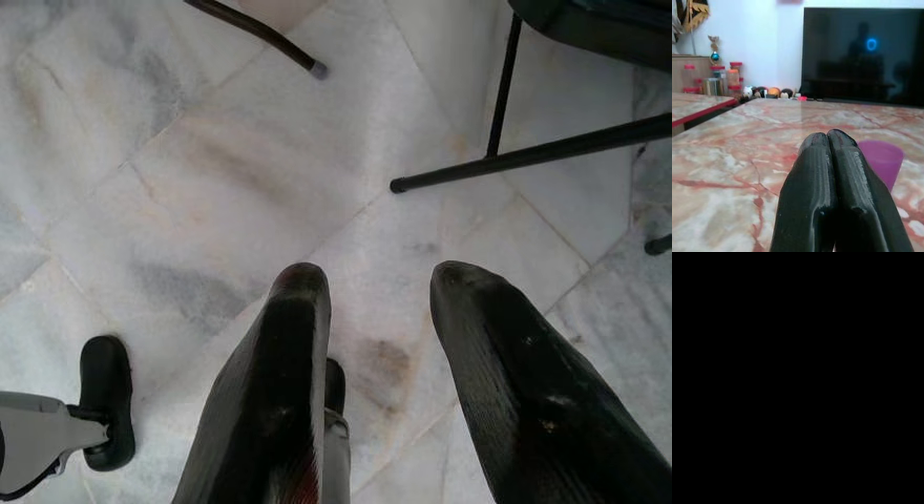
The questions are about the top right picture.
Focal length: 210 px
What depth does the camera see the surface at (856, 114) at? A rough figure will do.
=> 84 centimetres
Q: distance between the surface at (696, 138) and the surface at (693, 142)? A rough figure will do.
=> 3 centimetres
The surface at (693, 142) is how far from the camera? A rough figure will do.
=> 56 centimetres
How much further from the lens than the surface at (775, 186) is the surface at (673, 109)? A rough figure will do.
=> 49 centimetres
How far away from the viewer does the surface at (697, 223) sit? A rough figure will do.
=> 30 centimetres
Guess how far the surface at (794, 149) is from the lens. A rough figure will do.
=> 52 centimetres
